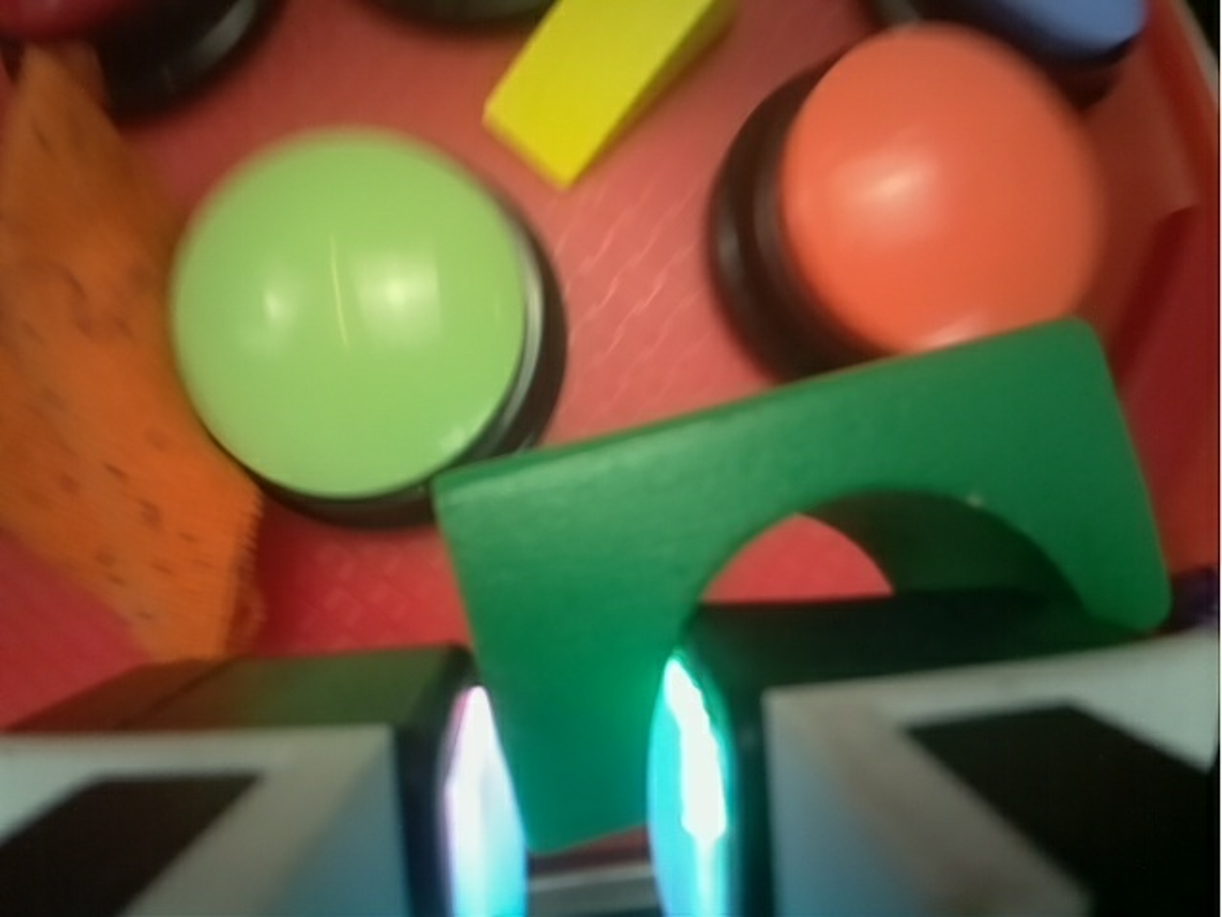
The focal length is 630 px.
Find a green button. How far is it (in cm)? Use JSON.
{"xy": [348, 308], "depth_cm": 11.6}
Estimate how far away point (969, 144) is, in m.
0.123
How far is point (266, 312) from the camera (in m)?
0.116
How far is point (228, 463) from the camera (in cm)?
12.1
